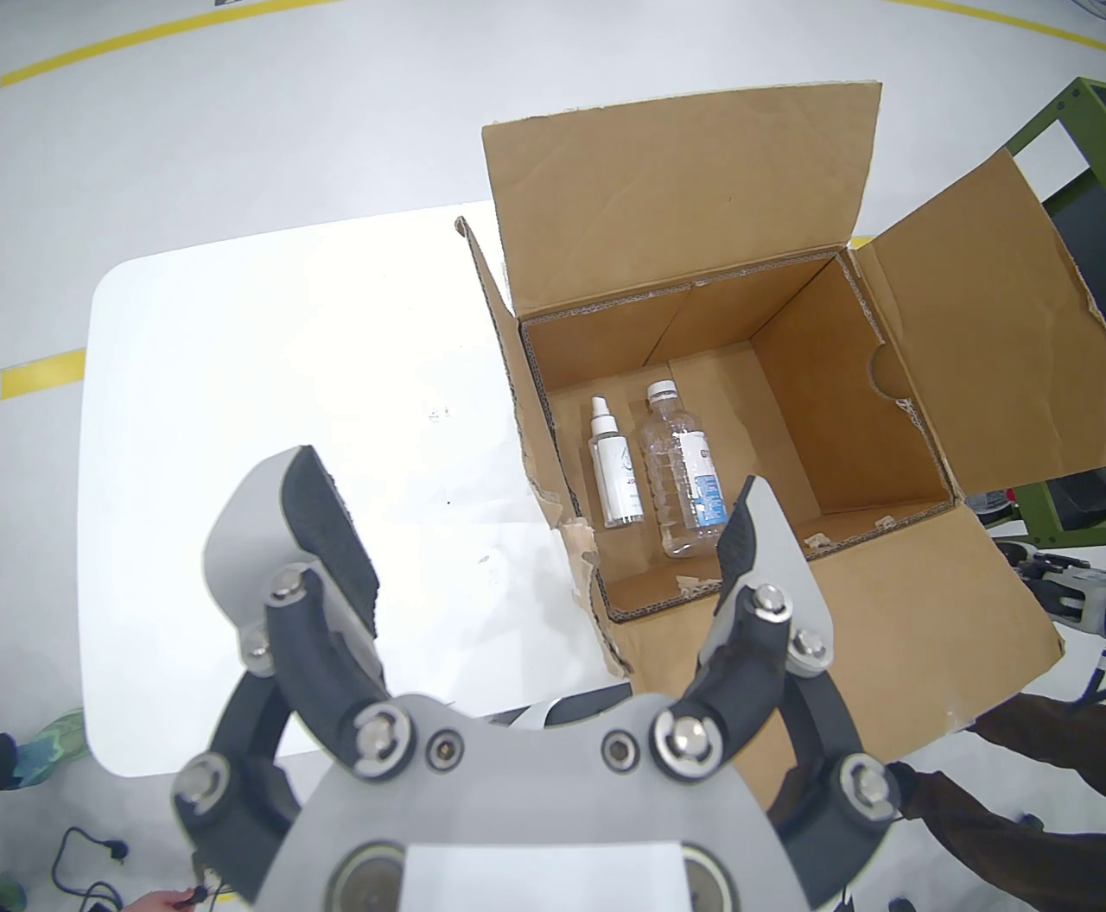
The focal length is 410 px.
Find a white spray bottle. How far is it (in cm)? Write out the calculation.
Position in the image: (614, 476)
Endpoints: (599, 396), (625, 524)
Size in the image = √((625 − 599)² + (524 − 396)²) = 131 px
Real size ≈ 13.7 cm
Depth = focal length × real size ÷ size in the image = 410 × 13.7 ÷ 131 = 42.9 cm
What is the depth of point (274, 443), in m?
0.447
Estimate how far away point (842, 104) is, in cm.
27.6
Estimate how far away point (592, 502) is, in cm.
44.5
